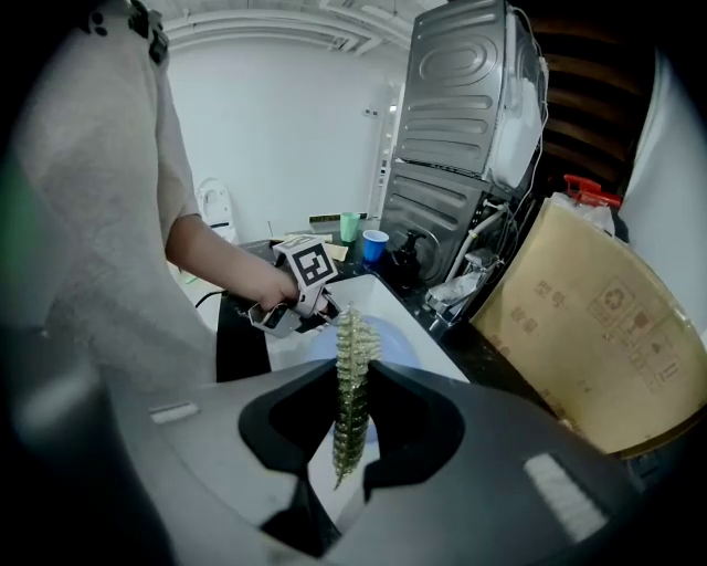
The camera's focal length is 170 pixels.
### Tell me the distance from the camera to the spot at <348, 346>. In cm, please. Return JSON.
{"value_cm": 10}

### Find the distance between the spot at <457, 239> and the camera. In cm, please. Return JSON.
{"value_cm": 56}

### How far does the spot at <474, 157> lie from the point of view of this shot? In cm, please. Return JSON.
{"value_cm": 41}

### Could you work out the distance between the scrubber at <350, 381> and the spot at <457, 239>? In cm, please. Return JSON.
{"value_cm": 64}

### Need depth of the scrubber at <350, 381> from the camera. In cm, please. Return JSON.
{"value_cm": 9}

